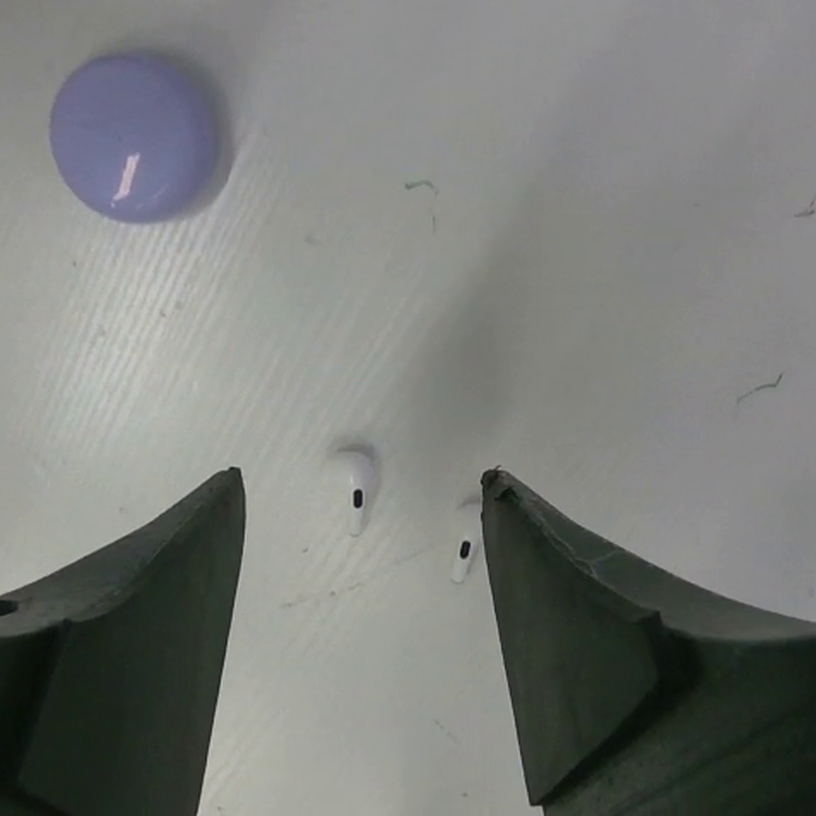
The breadth of the pale purple round disc is about 5.2 cm.
The depth of the pale purple round disc is 19.6 cm.
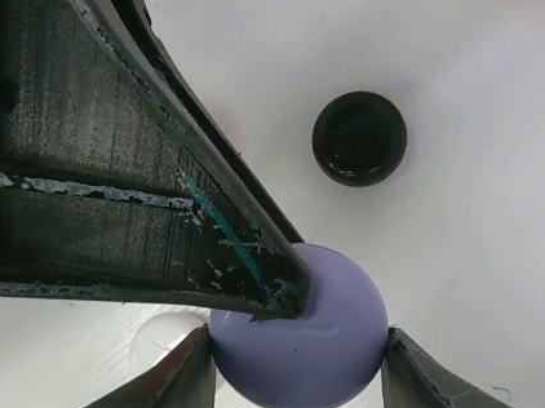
The breadth of the black disc is about 4.8 cm.
The depth of the black disc is 25.4 cm.
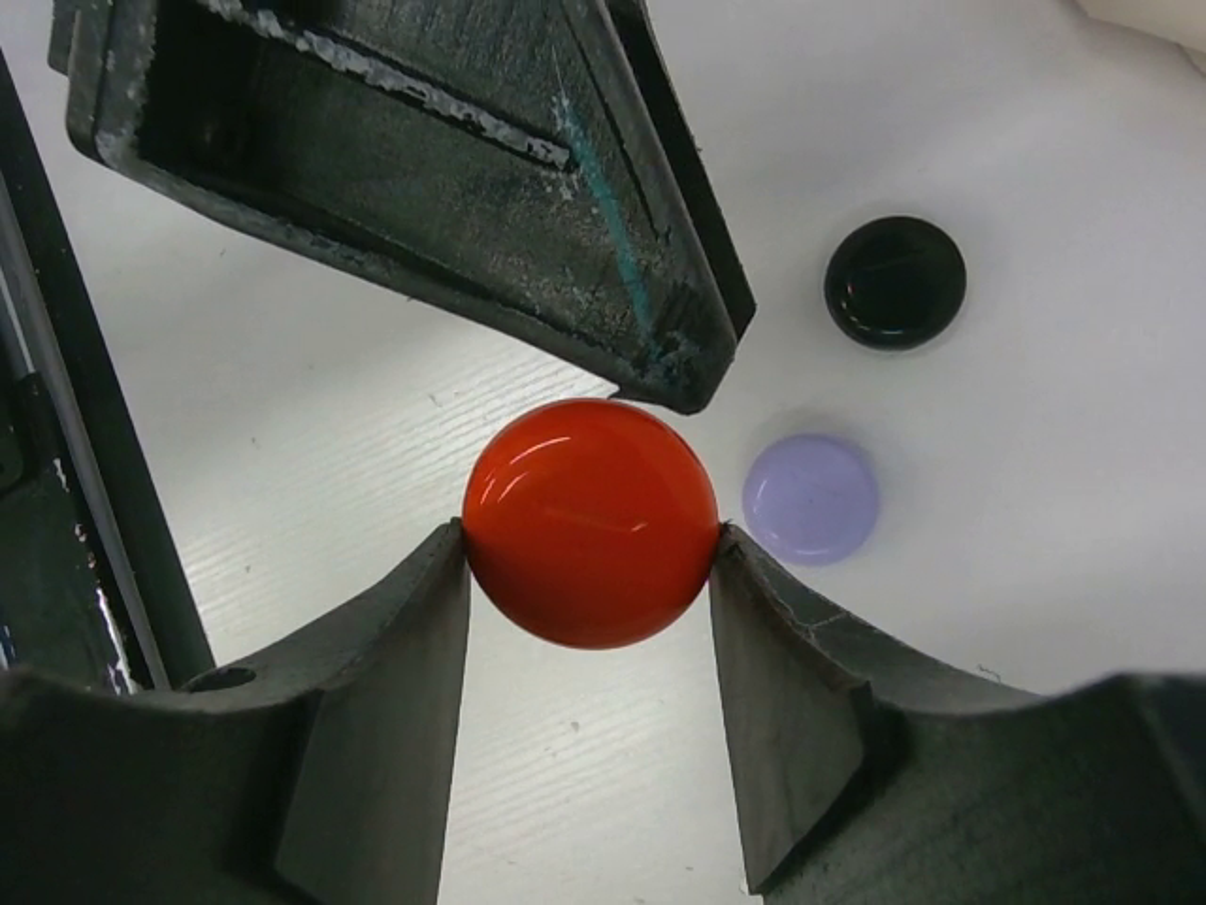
The depth of the black disc seen at (896,281) is 26.2 cm.
